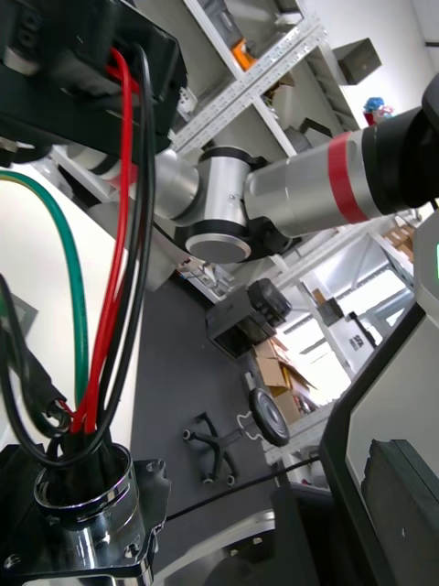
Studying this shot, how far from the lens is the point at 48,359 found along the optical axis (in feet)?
1.735

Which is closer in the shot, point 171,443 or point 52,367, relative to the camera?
point 52,367

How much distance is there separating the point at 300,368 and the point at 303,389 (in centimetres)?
22.0

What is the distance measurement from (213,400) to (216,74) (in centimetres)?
222.1

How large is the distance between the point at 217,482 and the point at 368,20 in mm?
2969

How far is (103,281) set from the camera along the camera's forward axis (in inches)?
30.75

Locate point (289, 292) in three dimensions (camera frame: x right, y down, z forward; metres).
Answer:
(0.628, 0.008, 3.094)

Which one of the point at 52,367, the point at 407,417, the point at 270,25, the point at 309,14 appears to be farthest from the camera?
the point at 270,25

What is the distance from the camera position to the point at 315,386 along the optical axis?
9.314ft

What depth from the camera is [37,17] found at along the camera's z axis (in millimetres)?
149

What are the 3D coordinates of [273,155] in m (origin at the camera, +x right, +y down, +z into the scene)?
(0.478, -1.136, 2.977)

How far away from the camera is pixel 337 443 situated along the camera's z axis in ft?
0.685

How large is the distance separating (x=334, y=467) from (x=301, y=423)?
2.202 metres

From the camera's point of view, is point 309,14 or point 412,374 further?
point 309,14

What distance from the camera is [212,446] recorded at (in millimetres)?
1936

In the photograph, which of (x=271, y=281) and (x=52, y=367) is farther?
(x=271, y=281)

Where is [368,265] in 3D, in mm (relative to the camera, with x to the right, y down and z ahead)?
(1297, -228, 3061)

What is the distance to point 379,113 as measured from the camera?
7.969 ft

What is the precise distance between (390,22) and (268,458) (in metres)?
2.978

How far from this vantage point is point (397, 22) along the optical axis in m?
2.319

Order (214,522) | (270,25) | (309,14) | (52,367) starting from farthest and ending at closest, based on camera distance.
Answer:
1. (270,25)
2. (309,14)
3. (214,522)
4. (52,367)

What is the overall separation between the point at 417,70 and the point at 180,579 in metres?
3.157

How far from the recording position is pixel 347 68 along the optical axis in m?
2.191
